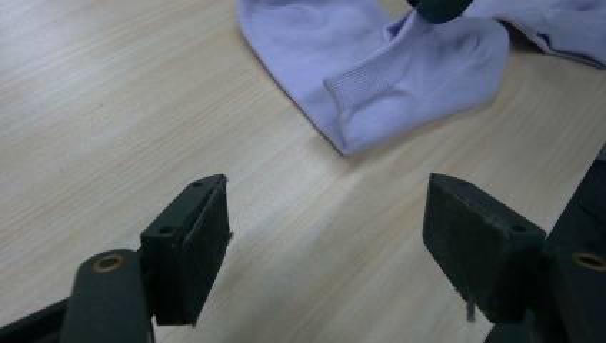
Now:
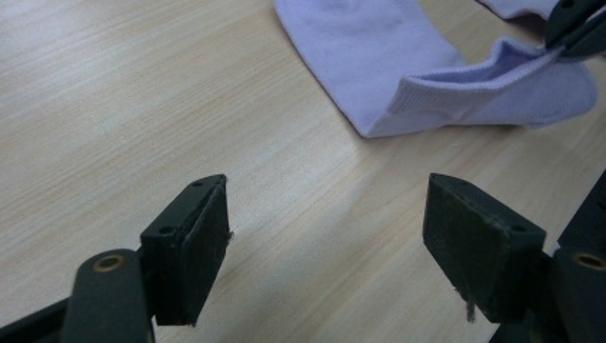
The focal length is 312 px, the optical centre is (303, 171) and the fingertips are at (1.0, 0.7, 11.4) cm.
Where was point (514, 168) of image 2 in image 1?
[494, 180]
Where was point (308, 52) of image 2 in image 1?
[279, 71]
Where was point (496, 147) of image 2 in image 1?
[473, 161]
